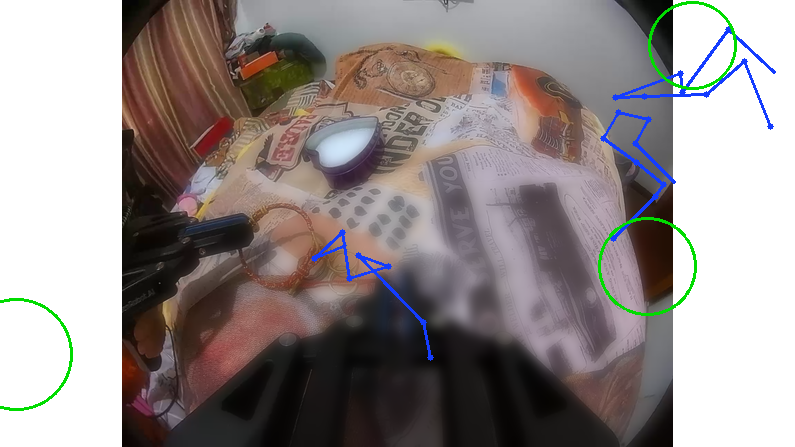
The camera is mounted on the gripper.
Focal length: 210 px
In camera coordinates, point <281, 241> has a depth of 6.0 in.
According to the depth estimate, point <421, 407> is 2.9 in from the camera.
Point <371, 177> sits 9.3 in from the camera.
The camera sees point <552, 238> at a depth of 5.7 in.
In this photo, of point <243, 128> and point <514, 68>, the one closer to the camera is point <514, 68>.
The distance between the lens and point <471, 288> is 4.7 in.
